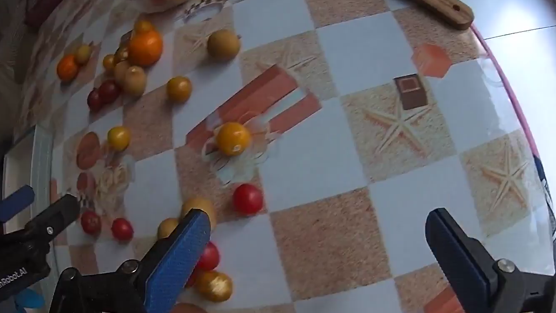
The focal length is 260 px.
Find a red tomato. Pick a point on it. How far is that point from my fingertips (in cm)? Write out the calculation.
Where the fingertips would meet: pixel (318, 209), depth ≈ 12.9 cm
Red tomato: pixel (247, 197), depth ≈ 15.3 cm
Ahead = object depth - fingertip depth = 15.3 - 12.9 = 2.4 cm
Right of the fingertips ≈ -4.4 cm
Down from the fingertips ≈ 0.0 cm
Distance = √(ahead² + right² + down²) = √(2.4² + (-4.4)² + 0.0²) = 5.0 cm
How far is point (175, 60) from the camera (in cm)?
20.4
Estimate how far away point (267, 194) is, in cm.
16.4
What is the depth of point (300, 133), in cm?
17.3
